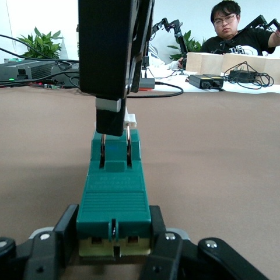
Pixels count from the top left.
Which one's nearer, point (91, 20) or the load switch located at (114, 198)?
Point (91, 20)

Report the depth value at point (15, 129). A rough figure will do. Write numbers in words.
Thirty-two centimetres

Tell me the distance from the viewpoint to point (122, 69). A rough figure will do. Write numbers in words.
Thirteen centimetres

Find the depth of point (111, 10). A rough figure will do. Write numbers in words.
Twelve centimetres

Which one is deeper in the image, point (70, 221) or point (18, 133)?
Point (18, 133)

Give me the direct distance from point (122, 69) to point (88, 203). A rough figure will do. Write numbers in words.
Eight centimetres

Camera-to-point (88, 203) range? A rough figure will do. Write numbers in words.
Fourteen centimetres

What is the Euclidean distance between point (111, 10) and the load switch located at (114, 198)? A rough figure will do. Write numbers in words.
Eleven centimetres

